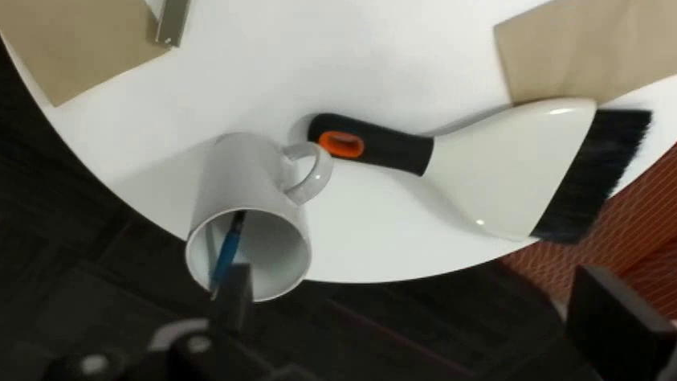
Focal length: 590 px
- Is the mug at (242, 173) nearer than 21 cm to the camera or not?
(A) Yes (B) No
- B
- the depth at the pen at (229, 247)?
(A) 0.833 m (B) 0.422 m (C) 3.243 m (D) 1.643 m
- B
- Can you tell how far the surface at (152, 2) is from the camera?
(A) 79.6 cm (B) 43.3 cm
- B
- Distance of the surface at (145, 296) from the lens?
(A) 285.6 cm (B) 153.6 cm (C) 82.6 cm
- B
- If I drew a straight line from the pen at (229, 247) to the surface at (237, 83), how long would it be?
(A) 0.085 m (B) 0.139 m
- B
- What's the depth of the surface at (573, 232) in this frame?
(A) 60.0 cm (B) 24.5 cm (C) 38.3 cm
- A
